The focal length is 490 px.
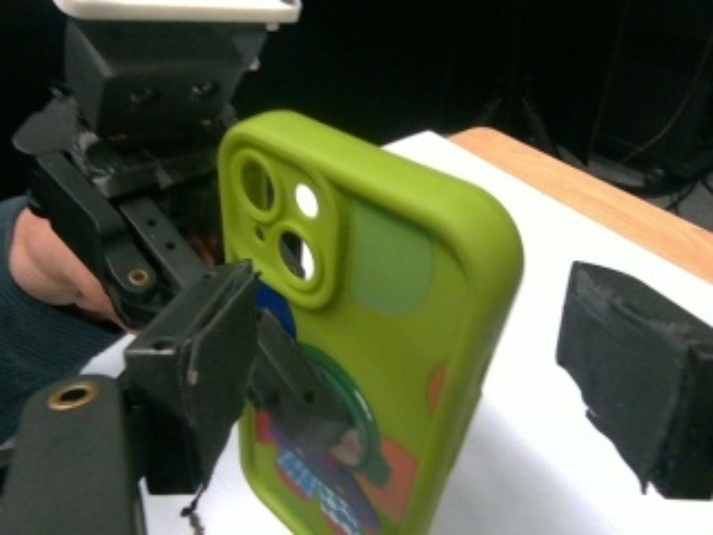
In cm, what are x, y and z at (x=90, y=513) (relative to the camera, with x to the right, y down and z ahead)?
(-2.7, 2.5, 4.9)

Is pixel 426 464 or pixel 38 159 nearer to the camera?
pixel 426 464

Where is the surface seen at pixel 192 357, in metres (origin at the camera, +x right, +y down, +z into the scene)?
(-0.024, 0.013, 0.070)

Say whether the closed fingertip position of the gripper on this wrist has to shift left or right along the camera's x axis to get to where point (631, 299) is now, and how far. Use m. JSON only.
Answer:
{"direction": "right", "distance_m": 0.035}

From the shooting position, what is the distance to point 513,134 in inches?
62.04

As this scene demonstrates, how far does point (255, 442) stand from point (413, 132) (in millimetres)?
1439

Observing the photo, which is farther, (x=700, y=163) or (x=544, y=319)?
(x=700, y=163)

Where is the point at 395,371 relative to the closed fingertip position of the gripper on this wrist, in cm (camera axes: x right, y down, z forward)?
(-0.1, 1.5, -0.3)

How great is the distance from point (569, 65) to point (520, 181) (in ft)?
3.616

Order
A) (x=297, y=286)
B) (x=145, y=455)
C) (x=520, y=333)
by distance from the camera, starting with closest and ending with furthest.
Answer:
(x=145, y=455) < (x=297, y=286) < (x=520, y=333)

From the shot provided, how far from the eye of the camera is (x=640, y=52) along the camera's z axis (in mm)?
1311

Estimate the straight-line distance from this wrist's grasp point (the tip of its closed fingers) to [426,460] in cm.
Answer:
3.8

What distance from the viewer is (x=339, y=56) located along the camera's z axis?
122.7 cm

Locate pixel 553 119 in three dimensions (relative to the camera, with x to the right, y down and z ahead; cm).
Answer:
(63.8, -47.9, 155.4)

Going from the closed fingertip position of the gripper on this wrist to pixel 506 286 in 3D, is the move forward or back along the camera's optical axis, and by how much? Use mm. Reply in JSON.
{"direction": "back", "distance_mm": 24}

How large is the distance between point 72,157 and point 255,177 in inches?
2.66

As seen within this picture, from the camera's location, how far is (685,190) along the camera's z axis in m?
1.565

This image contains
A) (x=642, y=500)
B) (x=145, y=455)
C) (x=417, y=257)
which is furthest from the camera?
(x=642, y=500)

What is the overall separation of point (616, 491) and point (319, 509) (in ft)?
0.669

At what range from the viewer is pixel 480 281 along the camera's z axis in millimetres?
87

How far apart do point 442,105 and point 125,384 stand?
5.177 feet

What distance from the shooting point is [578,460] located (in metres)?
0.292

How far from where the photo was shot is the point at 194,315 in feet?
0.248

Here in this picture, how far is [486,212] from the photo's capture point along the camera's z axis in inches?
3.48

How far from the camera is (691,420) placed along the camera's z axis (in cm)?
6.6

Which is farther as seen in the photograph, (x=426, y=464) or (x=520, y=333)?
(x=520, y=333)

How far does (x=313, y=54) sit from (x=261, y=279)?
1172mm
